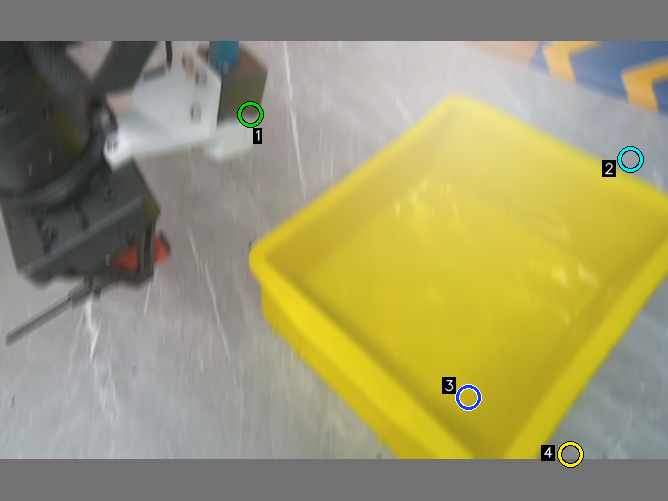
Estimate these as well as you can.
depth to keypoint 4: 31.0 cm
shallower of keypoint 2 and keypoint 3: keypoint 3
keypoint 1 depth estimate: 22.0 cm
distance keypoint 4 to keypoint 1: 28.0 cm
